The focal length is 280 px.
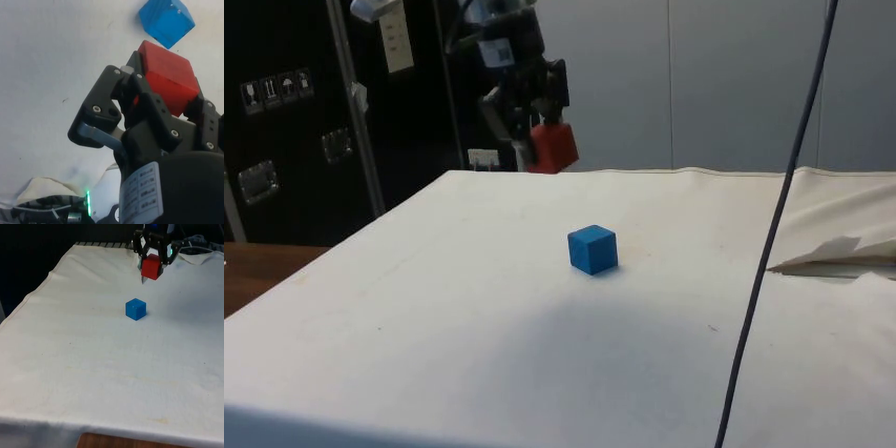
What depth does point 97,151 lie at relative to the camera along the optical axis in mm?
650

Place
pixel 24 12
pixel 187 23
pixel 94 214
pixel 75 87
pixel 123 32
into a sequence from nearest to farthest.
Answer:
pixel 187 23
pixel 24 12
pixel 123 32
pixel 75 87
pixel 94 214

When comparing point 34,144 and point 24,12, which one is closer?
point 24,12

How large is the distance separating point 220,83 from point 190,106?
0.348 meters

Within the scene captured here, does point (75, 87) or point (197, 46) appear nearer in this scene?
point (197, 46)

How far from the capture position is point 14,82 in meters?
0.484

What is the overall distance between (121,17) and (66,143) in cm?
31.4

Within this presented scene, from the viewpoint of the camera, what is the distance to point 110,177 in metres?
0.669

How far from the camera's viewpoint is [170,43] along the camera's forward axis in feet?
1.272

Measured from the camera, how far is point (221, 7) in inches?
16.20

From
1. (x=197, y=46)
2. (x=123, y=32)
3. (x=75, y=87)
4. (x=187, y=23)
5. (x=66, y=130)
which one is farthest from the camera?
(x=66, y=130)

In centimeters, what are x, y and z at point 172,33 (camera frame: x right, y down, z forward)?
(8.0, -10.4, 37.7)

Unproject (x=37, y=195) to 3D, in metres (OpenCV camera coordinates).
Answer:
(-0.194, 0.218, 0.756)

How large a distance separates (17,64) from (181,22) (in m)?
0.257

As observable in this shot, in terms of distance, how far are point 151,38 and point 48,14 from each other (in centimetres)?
15.5

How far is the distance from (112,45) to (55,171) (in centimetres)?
38.0

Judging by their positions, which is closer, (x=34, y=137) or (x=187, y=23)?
(x=187, y=23)

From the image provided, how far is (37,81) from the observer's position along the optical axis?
485mm

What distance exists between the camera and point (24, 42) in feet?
1.405

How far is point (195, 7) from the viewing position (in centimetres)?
40.8

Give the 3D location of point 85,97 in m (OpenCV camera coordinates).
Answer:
(-0.049, -0.027, 0.522)

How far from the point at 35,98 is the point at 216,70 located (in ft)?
1.066

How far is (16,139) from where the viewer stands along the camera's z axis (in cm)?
59.6
